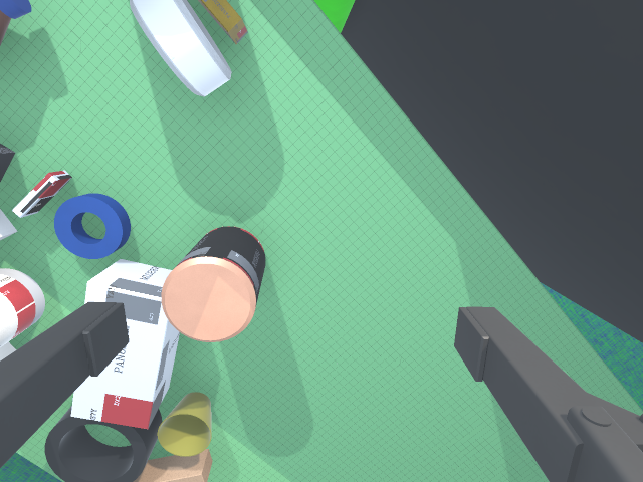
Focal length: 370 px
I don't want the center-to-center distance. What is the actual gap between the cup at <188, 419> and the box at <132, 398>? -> ~1.0 centimeters.
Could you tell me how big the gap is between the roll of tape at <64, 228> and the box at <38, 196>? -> ~1.5 centimeters.
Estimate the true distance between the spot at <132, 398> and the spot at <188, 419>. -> ~10.3 centimeters.
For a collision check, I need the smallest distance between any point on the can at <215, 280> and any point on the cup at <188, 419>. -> ~12.3 centimeters.
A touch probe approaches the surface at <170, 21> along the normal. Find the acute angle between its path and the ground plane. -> ~89°.
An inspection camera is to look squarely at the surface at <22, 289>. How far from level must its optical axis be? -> ~0°.
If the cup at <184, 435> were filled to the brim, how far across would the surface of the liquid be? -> ~5.4 centimeters.
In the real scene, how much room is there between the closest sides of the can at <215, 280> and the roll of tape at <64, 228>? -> ~6.8 centimeters.
